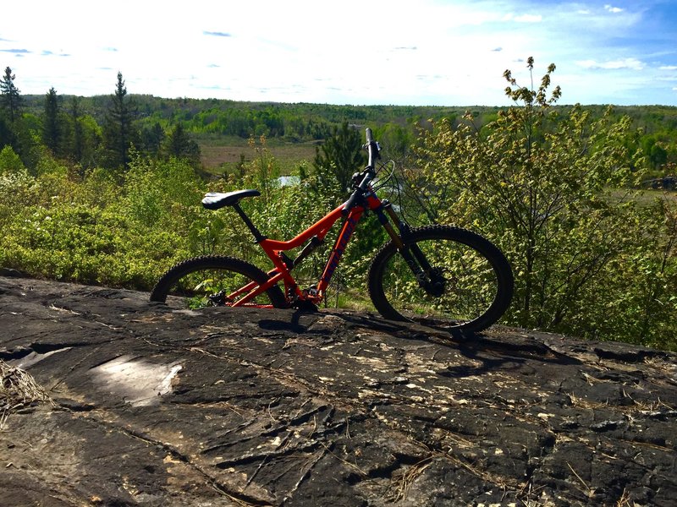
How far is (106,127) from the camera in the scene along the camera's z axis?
200 feet

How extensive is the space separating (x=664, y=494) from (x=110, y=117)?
68.7 metres

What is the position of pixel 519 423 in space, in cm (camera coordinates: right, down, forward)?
(95, 90, 273)

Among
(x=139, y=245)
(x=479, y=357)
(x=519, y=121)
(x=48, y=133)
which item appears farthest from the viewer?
(x=48, y=133)

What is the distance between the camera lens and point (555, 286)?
871 centimetres

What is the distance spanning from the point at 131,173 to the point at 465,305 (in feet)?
74.2

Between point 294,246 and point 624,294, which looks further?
point 624,294

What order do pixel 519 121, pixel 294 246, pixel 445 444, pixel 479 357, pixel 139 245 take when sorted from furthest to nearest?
pixel 139 245, pixel 519 121, pixel 294 246, pixel 479 357, pixel 445 444

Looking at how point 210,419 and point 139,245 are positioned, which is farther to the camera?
point 139,245

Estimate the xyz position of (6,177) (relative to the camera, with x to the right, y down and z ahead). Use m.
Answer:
(-10.65, -2.43, 16.62)

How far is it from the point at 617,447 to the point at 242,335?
2.39 meters

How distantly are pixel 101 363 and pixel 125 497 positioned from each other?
128 cm

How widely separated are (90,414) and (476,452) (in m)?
2.00

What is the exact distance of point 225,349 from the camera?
11.4 feet

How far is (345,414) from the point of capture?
276 cm

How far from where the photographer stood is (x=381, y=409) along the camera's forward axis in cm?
282

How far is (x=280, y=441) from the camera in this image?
101 inches

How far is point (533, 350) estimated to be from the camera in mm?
3812

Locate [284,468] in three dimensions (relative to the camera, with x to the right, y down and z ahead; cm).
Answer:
(-25, 99, 238)

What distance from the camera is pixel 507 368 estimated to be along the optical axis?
3.39 metres

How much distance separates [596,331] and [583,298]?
0.60 meters

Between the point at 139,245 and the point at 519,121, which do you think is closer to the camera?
the point at 519,121

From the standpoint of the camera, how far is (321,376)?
3.15 meters
